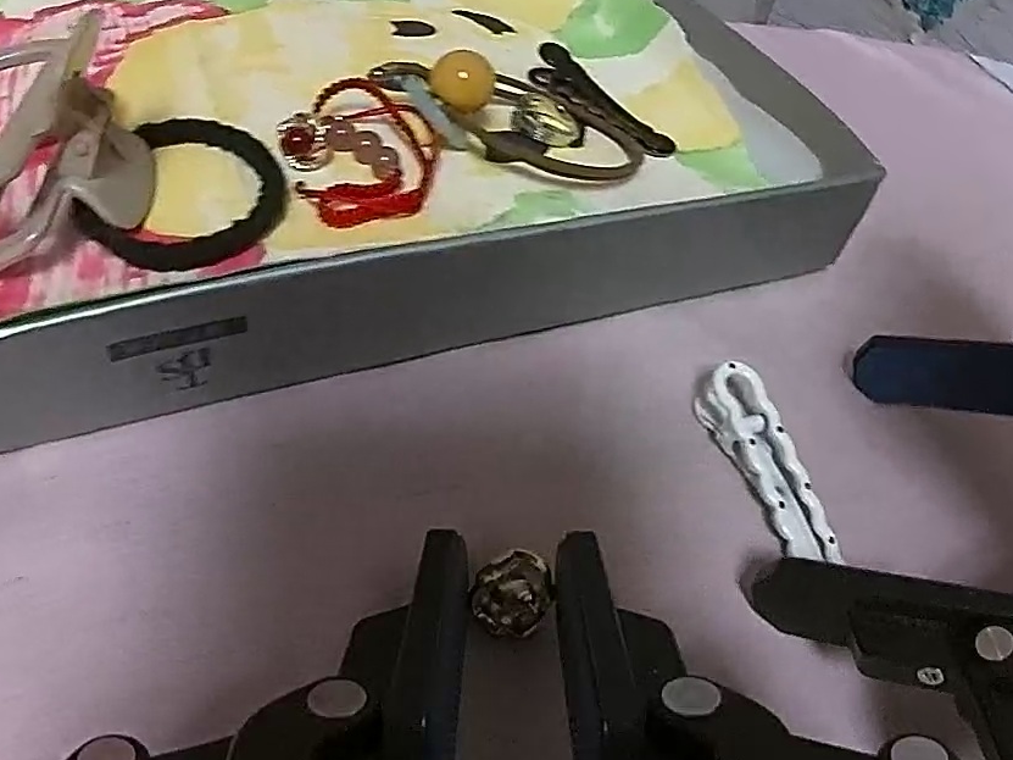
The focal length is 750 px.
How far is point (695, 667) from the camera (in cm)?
12.6
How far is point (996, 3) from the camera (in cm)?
76.9
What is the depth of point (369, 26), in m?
0.24
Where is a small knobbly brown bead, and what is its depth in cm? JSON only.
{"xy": [510, 593], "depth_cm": 12.2}
